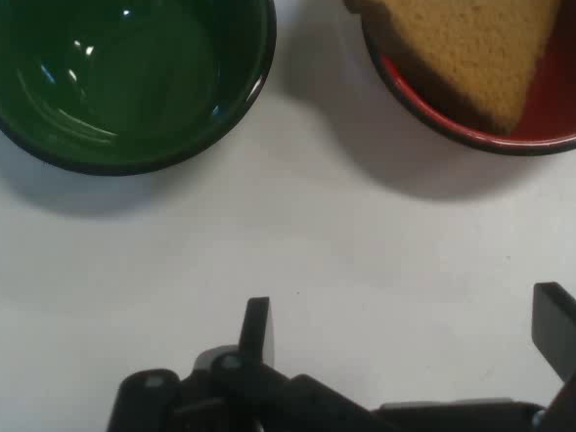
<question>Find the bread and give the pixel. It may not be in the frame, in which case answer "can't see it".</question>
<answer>(464, 38)</answer>
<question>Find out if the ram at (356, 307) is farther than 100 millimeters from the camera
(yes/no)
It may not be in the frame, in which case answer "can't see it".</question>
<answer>can't see it</answer>
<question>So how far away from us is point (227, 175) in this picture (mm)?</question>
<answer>345 millimeters</answer>
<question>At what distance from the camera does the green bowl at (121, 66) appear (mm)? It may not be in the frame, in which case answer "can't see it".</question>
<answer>352 millimeters</answer>
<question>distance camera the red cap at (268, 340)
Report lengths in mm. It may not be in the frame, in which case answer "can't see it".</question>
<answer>can't see it</answer>
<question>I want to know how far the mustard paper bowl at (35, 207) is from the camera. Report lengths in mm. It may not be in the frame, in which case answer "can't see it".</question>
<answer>can't see it</answer>
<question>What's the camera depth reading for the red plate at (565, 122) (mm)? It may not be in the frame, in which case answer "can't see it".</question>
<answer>315 millimeters</answer>
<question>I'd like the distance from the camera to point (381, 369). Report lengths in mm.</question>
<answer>324 millimeters</answer>
